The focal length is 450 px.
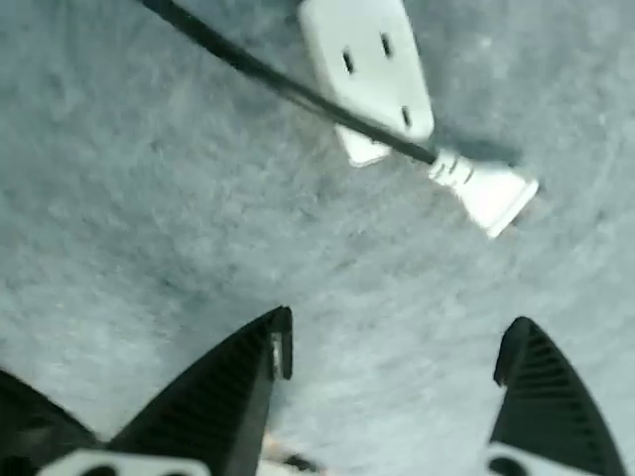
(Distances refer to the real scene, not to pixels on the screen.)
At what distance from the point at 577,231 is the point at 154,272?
16.8cm

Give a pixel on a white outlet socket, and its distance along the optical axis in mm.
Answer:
(367, 74), 129 mm

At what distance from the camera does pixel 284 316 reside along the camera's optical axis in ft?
0.38

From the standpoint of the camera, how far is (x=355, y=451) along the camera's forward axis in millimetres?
221

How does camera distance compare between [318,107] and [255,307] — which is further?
[255,307]

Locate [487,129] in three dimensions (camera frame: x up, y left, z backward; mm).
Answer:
(38, -56, -158)

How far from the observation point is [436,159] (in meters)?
0.15

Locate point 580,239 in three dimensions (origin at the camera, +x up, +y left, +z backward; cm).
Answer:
(0.0, -9.8, -17.5)

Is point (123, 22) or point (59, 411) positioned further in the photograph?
point (59, 411)

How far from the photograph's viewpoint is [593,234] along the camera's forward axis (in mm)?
175

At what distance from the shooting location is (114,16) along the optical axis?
144 mm

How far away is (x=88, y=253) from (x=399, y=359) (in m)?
0.14

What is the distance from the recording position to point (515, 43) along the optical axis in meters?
0.15

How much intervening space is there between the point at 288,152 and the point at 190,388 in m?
0.10

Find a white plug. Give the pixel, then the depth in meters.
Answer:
(486,191), 0.155 meters

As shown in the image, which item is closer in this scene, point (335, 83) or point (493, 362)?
point (335, 83)

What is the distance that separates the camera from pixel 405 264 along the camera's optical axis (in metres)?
0.18

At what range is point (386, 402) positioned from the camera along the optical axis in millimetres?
208

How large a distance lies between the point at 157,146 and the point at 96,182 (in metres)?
0.03
